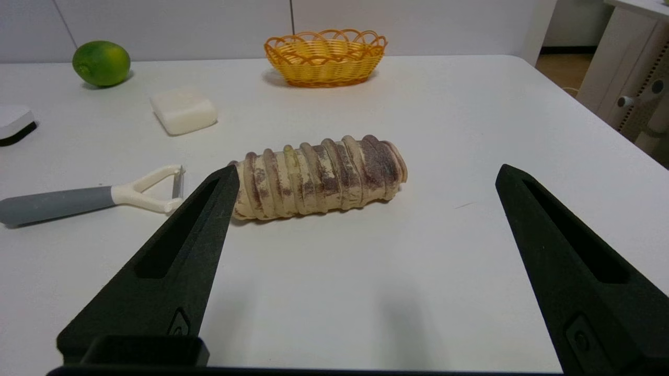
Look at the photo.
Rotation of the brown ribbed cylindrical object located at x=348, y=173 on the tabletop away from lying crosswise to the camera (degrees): 10 deg
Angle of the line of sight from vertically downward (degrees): 52 deg
